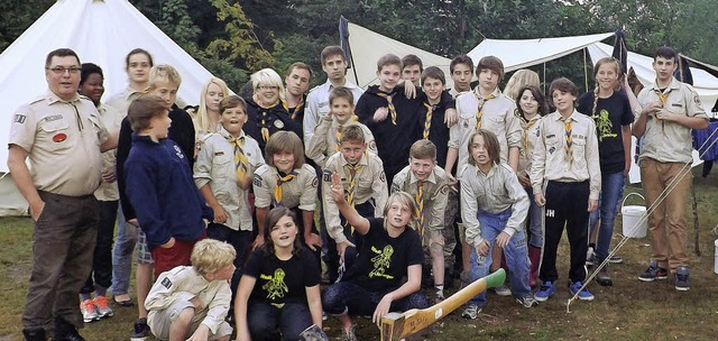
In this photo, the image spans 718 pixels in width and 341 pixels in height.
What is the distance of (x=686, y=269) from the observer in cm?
515

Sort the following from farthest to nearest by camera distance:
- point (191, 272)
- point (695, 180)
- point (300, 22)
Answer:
1. point (300, 22)
2. point (695, 180)
3. point (191, 272)

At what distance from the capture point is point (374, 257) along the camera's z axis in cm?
422

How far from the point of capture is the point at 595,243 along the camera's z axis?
5.75m

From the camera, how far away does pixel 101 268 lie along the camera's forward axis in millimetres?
4625

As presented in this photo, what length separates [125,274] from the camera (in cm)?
477

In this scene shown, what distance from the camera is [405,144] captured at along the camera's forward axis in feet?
16.4

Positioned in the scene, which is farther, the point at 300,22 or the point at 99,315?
the point at 300,22

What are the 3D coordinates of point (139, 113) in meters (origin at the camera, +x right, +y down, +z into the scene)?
(-1.04, -0.27, 3.66)

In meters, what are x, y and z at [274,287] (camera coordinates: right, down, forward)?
(-0.44, 0.60, 3.96)

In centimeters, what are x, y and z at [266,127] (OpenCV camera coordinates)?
(-57, -27, 476)

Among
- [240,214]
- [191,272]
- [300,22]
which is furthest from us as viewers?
[300,22]

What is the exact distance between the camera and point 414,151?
4.47 m

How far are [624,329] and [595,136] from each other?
47.1 inches

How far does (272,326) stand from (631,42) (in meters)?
11.6

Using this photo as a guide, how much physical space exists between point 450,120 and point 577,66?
814 cm

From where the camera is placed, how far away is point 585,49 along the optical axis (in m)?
10.9

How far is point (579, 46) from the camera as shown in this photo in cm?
969

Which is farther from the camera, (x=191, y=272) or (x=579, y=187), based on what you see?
(x=579, y=187)

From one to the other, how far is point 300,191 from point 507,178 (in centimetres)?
127

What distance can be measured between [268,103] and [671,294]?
291 cm

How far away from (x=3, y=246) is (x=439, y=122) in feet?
12.6
